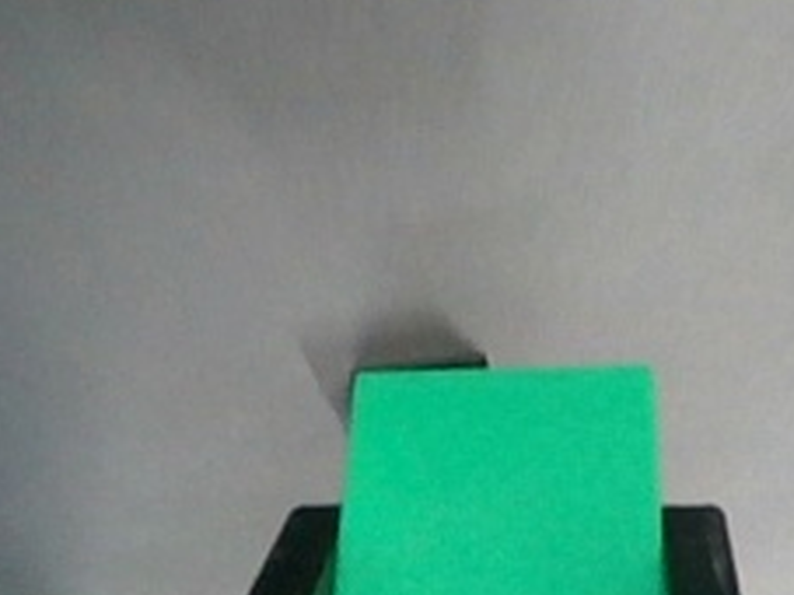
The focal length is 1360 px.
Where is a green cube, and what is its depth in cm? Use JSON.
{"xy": [498, 561], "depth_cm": 13.8}
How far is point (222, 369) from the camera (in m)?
0.33
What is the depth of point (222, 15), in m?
0.24
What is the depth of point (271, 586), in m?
0.14
